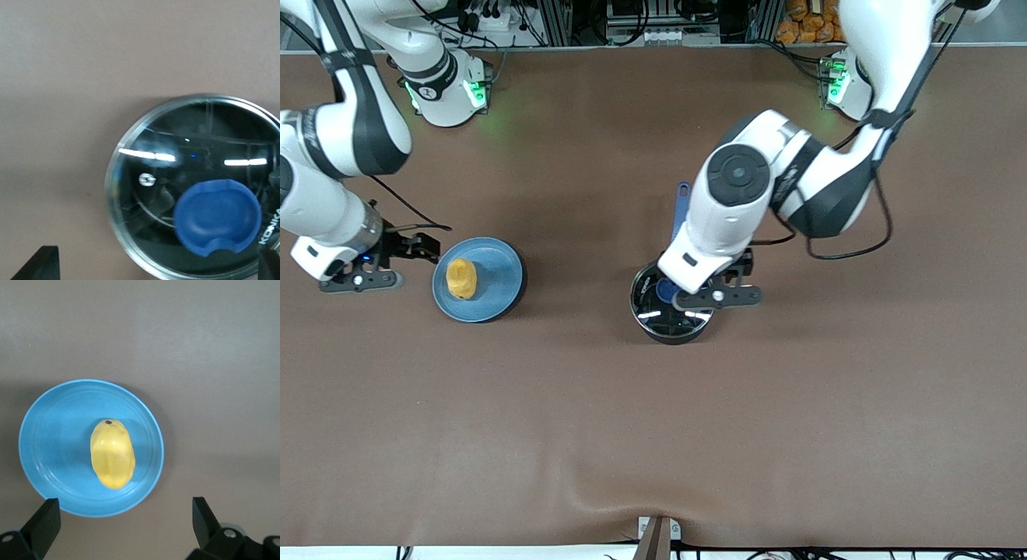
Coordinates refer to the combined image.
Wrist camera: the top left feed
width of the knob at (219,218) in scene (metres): 0.06
